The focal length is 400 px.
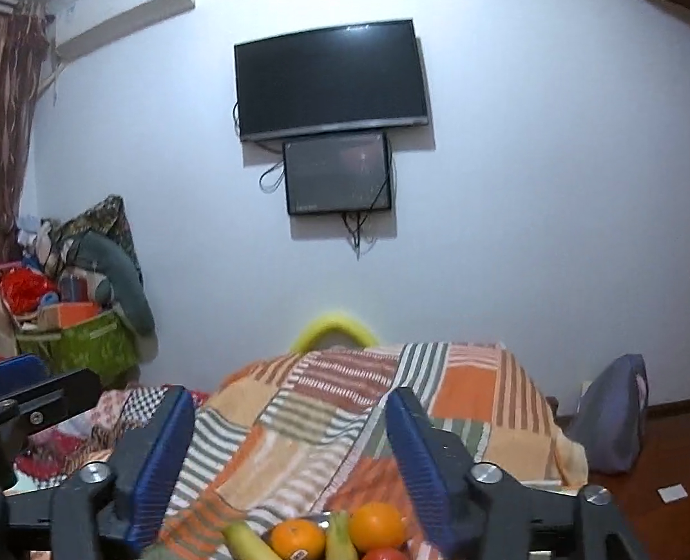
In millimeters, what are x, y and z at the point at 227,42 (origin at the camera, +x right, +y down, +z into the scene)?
(-469, -1044, 1455)

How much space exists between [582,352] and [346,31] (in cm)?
159.0

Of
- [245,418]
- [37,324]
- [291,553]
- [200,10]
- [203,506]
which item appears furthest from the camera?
[200,10]

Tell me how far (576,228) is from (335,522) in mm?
1437

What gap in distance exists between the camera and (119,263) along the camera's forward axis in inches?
61.57

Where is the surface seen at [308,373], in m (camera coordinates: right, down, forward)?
(-0.072, 0.192, 0.799)

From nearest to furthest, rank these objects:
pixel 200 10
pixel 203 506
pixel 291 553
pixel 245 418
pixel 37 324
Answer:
pixel 291 553 < pixel 203 506 < pixel 245 418 < pixel 37 324 < pixel 200 10

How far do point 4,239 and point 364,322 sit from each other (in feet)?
6.180

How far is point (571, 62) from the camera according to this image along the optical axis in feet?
4.135

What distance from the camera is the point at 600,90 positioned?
4.131ft

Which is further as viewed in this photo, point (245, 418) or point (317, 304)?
point (317, 304)

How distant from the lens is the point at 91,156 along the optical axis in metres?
1.640

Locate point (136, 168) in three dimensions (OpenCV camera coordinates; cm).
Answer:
(-94.6, -53.1, 161.8)

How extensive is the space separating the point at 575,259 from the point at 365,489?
1.322 meters

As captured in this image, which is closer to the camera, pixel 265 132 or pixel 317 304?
pixel 265 132

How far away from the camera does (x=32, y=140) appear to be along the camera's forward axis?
5.502 ft

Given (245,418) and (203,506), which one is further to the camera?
(245,418)

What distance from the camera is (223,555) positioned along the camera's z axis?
37.4cm

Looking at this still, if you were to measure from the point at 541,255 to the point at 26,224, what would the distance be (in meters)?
2.447

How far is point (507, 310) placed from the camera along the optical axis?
1.488m

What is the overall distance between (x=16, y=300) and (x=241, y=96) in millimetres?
1342

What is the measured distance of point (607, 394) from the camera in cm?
125.3

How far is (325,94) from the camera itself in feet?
4.517
